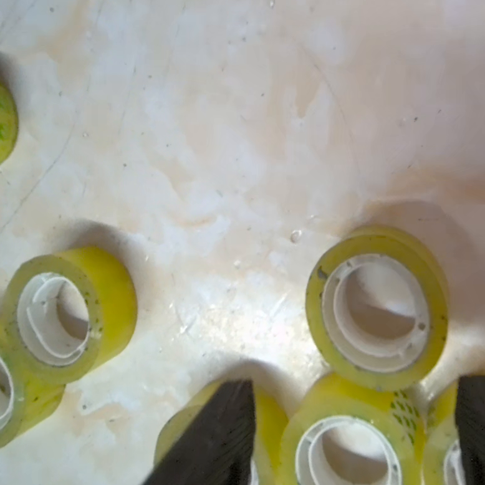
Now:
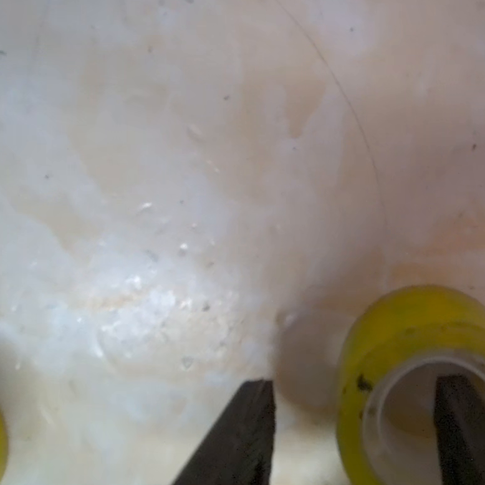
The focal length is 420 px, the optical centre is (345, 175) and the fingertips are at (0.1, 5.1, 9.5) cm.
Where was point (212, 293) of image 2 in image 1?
[252, 219]
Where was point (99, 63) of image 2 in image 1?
[196, 79]
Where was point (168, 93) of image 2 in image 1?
[230, 93]
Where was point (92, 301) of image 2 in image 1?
[186, 222]
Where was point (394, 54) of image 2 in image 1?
[360, 61]
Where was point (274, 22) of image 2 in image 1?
[289, 48]
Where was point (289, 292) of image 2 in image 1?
[298, 219]
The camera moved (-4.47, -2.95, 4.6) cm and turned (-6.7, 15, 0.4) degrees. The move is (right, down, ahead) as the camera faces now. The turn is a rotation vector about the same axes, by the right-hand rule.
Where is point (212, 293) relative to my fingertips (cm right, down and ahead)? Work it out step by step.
Match in image 1: (252, 219)
Lens distortion: small
Without the rotation = (252, 219) rotated by (6.7, -15, -0.4) degrees = (128, 172)
Disparity in y = 172 - 293 = -121 px
Pixels from centre = 172 - 175 = -3 px
Depth = (focal length * move down - pixels from centre * move ahead) / disparity = (420 * (-2.95) - (-3) * 4.6) / (-121) = (-1239 - (-13.8)) / (-121) = -1225.2 / (-121) = 10.1 cm
Right of the camera ≈ -3.2 cm
Down from the camera ≈ 2.7 cm
Offset = (right, down, depth) - fingertips = (-3.2, 2.7, 10.1) - (0.1, 5.1, 9.5) = (-3.3, -2.4, 0.6) cm
Between the fingers? no
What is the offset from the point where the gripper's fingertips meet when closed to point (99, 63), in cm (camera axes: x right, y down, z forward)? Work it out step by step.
Match in image 1: (196, 79)
Lens distortion: small
Without the rotation = (196, 79) rotated by (6.7, -15, -0.4) degrees = (46, 8)
Disparity in y = 8 - 63 = -55 px
Pixels from centre = 8 - 175 = -167 px
Depth = (focal length * move down - pixels from centre * move ahead) / disparity = (420 * (-2.95) - (-167) * 4.6) / (-55) = (-1239 - (-768.2)) / (-55) = -470.8 / (-55) = 8.6 cm
Right of the camera ≈ -5.0 cm
Down from the camera ≈ -2.1 cm
Offset = (right, down, depth) - fingertips = (-5.0, -2.1, 8.6) - (0.1, 5.1, 9.5) = (-5.1, -7.2, -0.9) cm
Between the fingers? no
